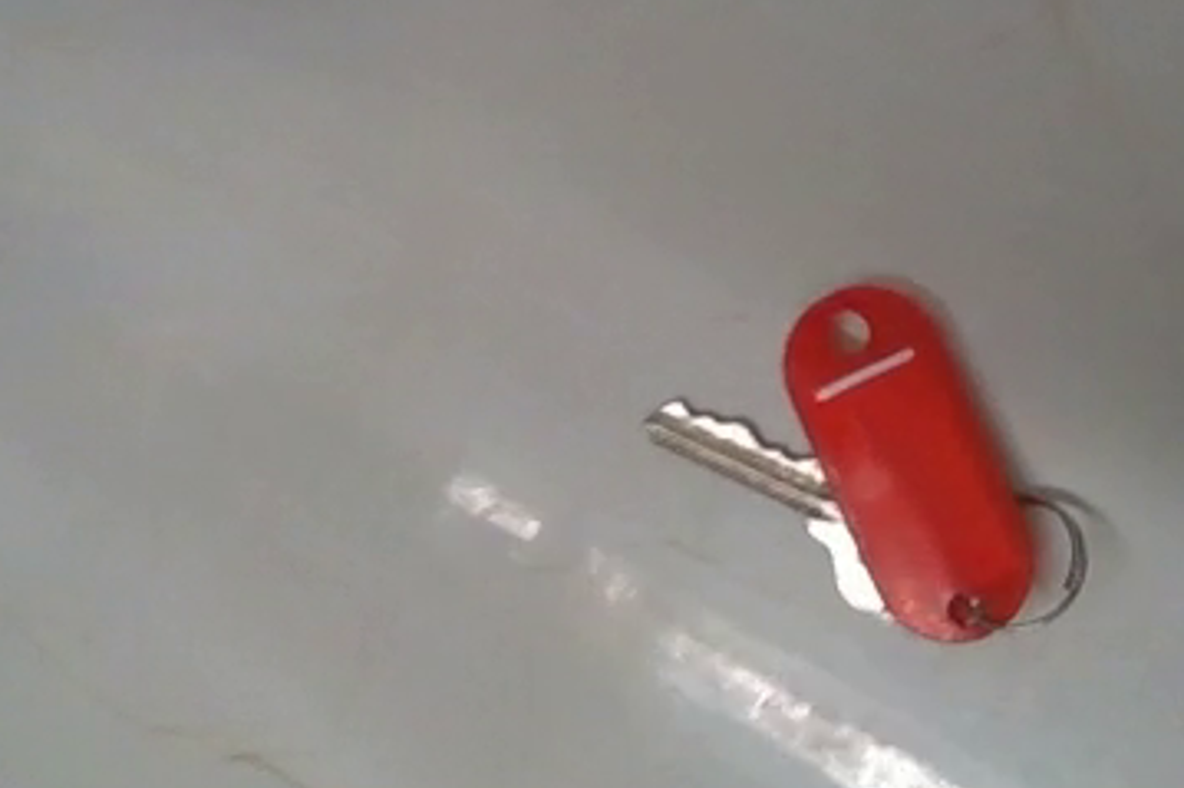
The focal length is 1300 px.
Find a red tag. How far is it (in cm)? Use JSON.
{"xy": [905, 466], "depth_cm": 16.8}
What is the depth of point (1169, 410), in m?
0.16
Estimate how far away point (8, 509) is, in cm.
26.5
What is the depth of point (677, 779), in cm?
19.4
